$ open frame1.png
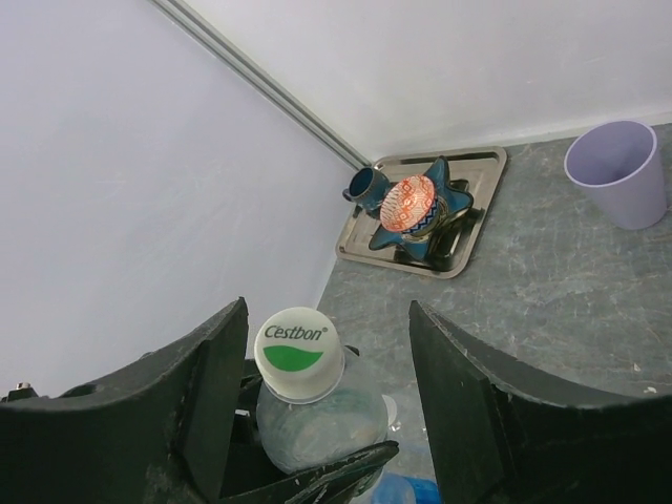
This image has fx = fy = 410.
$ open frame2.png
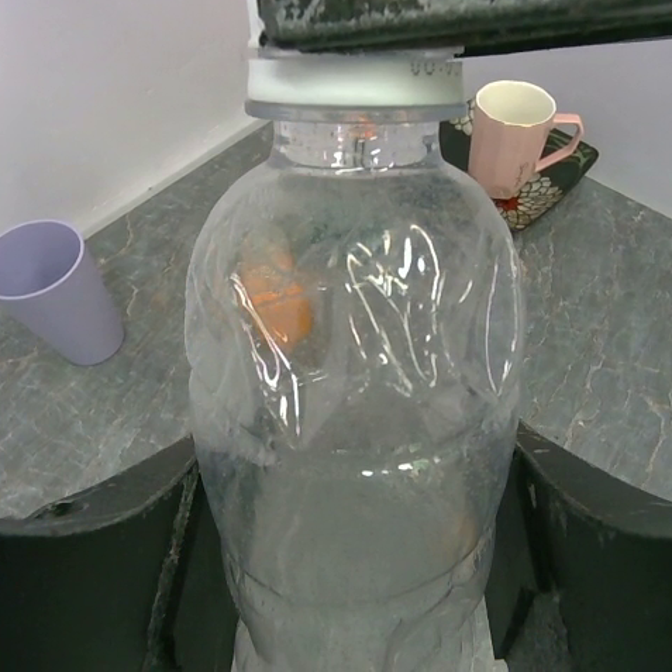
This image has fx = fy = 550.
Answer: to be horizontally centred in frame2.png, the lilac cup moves right.
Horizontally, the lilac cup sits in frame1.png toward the right.
